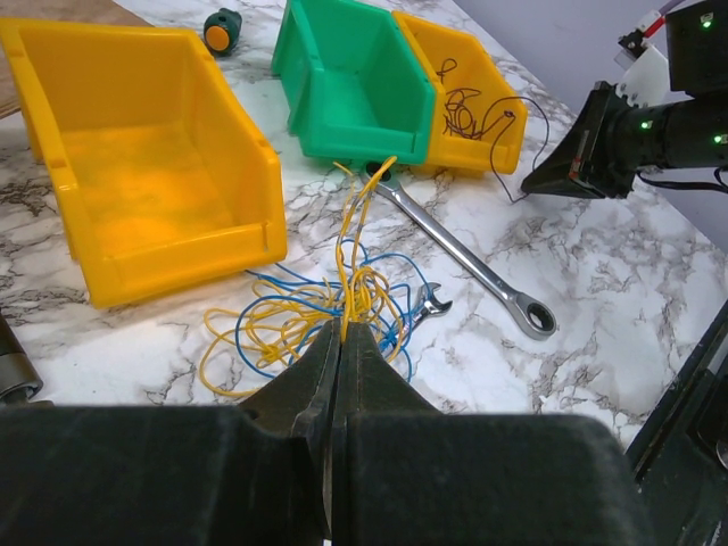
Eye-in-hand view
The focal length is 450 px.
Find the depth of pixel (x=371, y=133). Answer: approximately 15.6 inches
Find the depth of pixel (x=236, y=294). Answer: approximately 12.0 inches
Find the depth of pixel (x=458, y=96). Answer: approximately 21.5 inches
